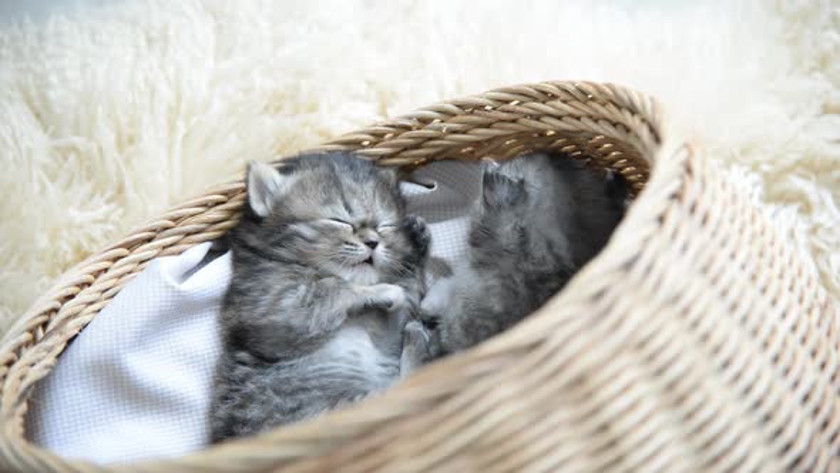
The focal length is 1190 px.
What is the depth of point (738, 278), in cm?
47.5
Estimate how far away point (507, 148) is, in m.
0.643
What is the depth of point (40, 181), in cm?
68.1
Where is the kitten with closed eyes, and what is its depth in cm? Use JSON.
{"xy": [318, 294], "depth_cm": 57.5}
